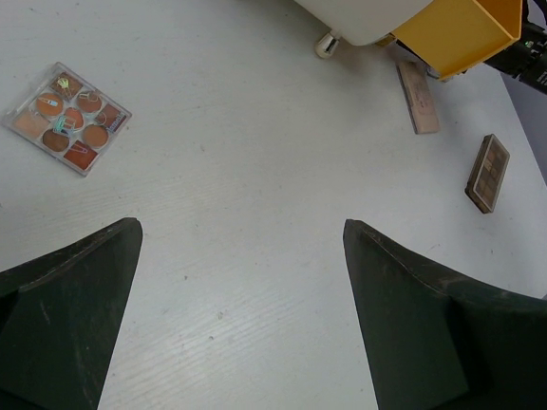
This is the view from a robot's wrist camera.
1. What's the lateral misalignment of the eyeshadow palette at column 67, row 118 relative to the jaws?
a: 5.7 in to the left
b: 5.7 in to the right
a
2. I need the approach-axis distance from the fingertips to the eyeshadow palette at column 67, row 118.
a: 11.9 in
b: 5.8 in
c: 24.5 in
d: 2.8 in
b
